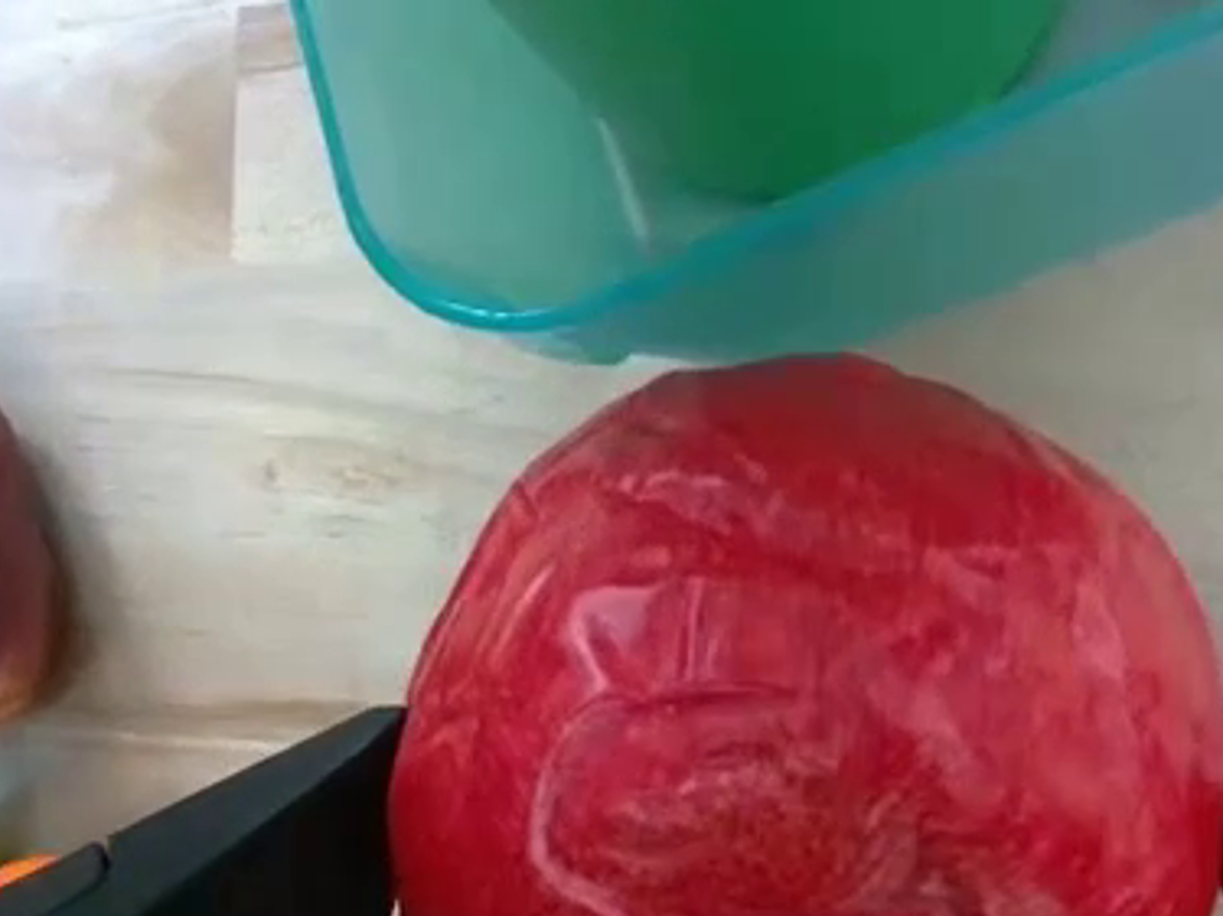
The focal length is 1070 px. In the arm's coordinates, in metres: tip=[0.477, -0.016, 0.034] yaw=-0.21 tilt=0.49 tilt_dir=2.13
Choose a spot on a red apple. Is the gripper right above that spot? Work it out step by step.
Red apple: at (810, 780)
Going straight down, the gripper lands at: (830, 765)
Error right in the image ≈ 0.009 m
Error up in the image ≈ 0.006 m
Image right, in the arm's axes = (cos(yaw), sin(yaw)) = (cos(-0.21), sin(-0.21)) = (0.978, -0.208)
Image up, in the arm's axes = (-sin(yaw), cos(yaw)) = (0.208, 0.978)
Move = error right * image right + error up * image up = 0.009 * (0.978, -0.208) + 0.006 * (0.208, 0.978) = (0.010, 0.004) m
New position = tip + move = (0.477, -0.016) + (0.010, 0.004) = (0.487, -0.012) m
Length of the move = sqrt(0.010^2 + 0.004^2) = 0.011 m
Lined up (within 0.02 m)? 0.011 < 0.02, so yes
